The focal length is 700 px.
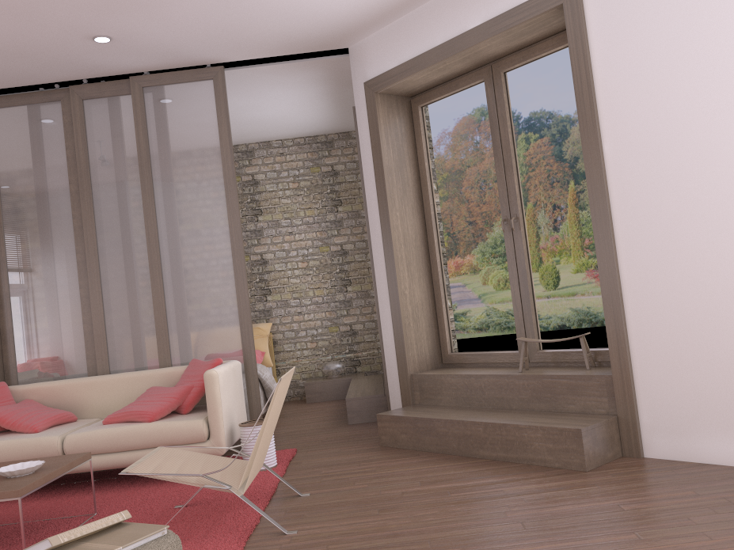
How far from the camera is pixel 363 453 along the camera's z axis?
5127 mm

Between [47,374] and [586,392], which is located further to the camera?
[47,374]

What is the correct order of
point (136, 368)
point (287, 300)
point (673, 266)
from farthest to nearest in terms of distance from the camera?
1. point (287, 300)
2. point (136, 368)
3. point (673, 266)

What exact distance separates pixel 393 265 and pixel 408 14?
193cm

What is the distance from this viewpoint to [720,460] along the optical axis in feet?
12.3

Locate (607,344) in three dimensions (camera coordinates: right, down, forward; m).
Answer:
(1.59, 0.46, 4.63)

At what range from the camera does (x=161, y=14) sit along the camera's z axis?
16.0 ft

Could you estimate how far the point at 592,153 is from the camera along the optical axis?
4.18 meters

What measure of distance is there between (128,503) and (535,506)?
2.51 meters

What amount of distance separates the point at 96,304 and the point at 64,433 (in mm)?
1330

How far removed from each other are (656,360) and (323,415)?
3.89 m

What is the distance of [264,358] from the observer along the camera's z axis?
8315 mm

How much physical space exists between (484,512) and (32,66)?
4757mm

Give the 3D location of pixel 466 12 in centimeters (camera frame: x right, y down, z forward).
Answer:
(70, -184, 490)

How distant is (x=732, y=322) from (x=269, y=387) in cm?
467

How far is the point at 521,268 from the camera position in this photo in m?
5.11

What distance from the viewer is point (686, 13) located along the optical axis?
3.73 m

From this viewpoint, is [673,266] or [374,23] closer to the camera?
[673,266]

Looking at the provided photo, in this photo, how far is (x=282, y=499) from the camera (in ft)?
13.5

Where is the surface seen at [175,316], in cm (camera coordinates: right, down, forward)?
(-160, 34, 587)

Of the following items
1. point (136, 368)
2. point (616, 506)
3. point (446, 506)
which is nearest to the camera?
point (616, 506)

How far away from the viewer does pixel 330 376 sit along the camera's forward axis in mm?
8410

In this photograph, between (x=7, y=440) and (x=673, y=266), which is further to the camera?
(x=7, y=440)
